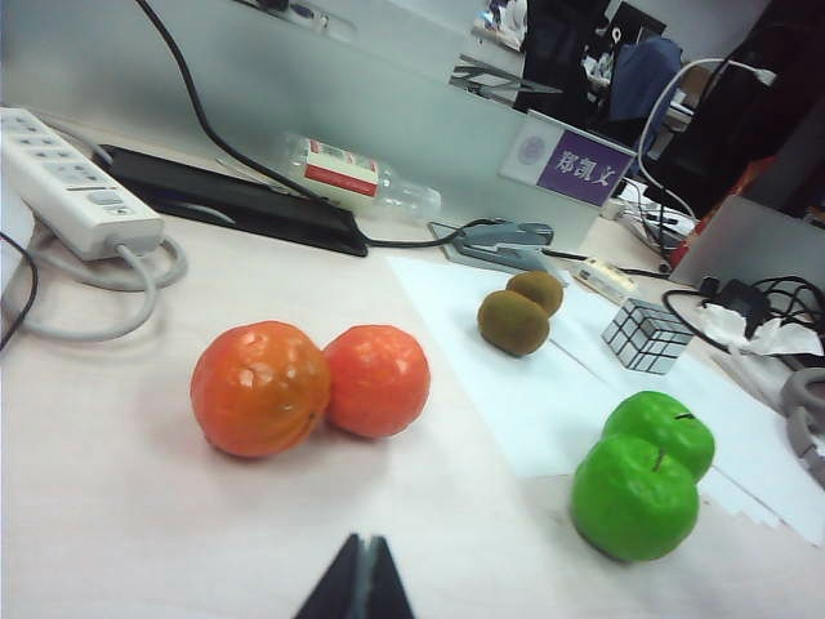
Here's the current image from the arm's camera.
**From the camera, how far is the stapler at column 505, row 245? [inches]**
28.8 inches

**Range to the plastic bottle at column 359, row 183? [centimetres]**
65.1 centimetres

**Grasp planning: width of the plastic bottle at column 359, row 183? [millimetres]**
61 millimetres

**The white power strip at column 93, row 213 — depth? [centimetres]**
40.7 centimetres

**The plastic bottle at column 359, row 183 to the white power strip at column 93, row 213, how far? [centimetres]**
29.9 centimetres

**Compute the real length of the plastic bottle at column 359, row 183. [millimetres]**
201 millimetres

